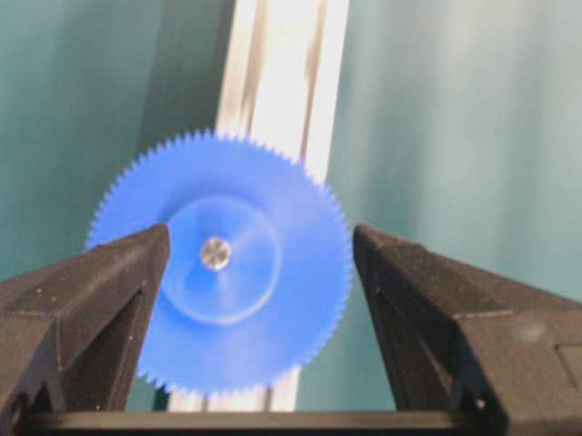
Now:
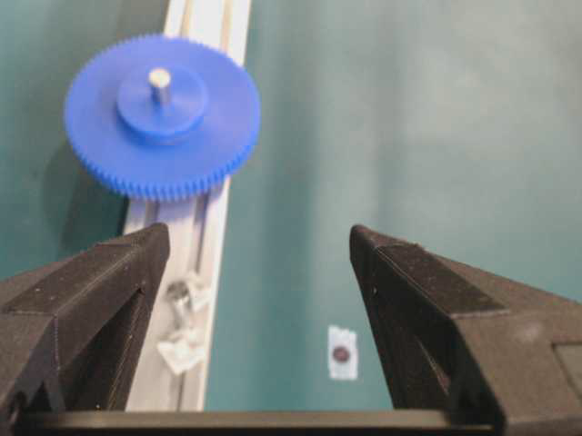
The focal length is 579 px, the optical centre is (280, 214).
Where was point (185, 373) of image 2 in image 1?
out of view
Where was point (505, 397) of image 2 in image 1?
on the gripper
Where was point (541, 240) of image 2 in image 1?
out of view
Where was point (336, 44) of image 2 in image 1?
[462, 86]
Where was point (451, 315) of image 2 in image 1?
on the gripper
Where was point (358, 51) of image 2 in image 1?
[494, 97]
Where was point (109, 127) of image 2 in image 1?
hidden
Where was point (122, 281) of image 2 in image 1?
on the gripper
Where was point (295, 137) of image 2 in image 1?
hidden
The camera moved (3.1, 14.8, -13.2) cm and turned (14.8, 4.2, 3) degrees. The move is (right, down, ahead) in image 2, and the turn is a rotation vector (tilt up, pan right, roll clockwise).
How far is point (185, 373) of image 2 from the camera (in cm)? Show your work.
Match in image 1: out of view, so can't triangulate
Depth ≈ 31.6 cm
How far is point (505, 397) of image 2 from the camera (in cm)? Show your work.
Match in image 1: it moves with the camera, so can't triangulate
Depth ≈ 8.9 cm
